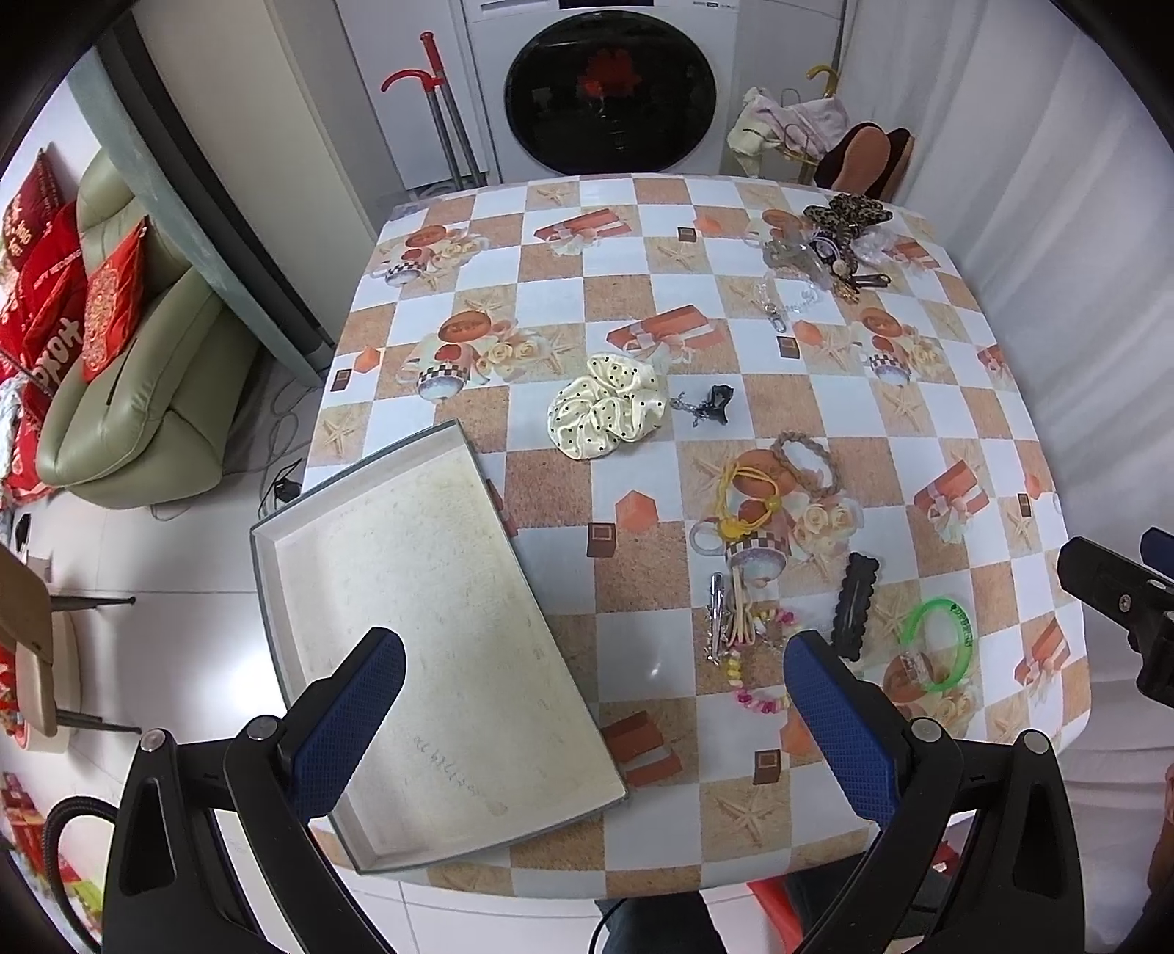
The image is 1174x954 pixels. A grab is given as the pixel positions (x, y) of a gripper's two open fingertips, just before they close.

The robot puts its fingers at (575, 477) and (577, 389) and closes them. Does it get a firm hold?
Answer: No

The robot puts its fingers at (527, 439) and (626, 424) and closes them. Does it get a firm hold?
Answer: No

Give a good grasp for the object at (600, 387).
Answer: [[568, 379], [640, 455]]

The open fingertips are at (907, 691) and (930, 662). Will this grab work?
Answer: Yes

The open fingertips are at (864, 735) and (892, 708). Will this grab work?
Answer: No

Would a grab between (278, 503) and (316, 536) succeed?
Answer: Yes

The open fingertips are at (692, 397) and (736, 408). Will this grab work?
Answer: Yes

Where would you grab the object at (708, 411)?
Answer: [[689, 396], [740, 415]]

